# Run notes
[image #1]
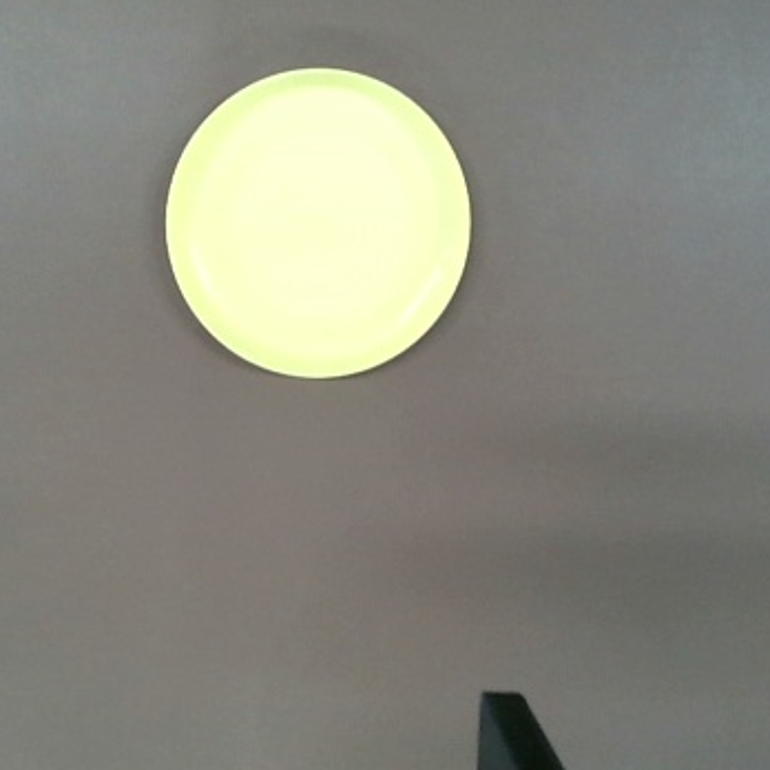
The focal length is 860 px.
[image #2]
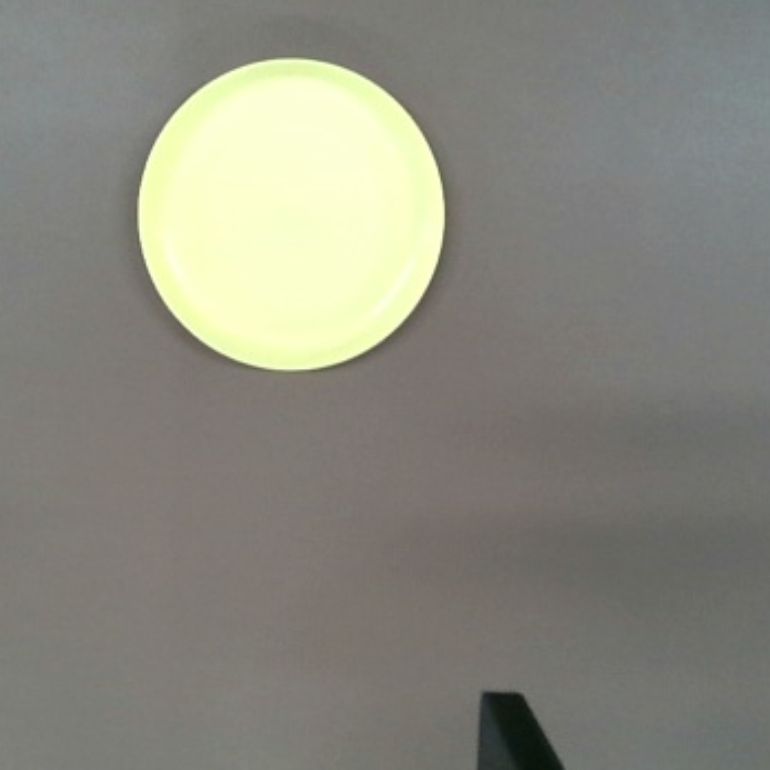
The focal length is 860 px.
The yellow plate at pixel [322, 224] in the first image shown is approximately 18.4 centimetres in width.
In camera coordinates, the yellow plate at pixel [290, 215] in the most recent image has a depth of 52.7 centimetres.
